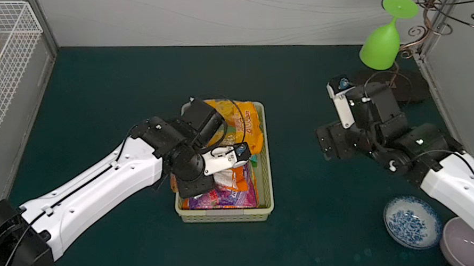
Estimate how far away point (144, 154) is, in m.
0.54
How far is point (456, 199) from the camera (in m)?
0.49
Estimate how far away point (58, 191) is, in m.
0.47
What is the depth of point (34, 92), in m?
1.17
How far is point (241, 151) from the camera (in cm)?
72.7
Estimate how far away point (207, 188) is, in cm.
71.5
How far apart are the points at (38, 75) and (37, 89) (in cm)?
4.6
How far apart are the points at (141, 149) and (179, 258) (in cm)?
43.5
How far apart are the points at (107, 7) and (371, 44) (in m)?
0.74
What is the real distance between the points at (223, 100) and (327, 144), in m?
0.33
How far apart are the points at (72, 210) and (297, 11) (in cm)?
95.4
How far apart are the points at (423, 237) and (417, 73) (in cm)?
53.8
